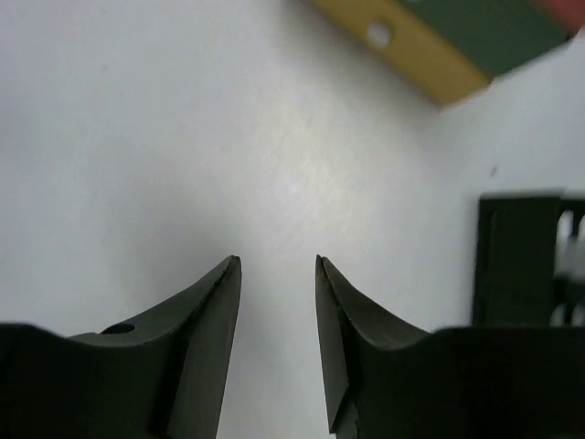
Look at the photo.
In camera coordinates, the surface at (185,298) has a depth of 10 cm.
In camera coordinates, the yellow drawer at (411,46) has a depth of 28 cm.
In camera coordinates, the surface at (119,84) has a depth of 32 cm.
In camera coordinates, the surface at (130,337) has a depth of 7 cm.
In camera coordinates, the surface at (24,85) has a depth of 31 cm.
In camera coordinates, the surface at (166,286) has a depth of 33 cm.
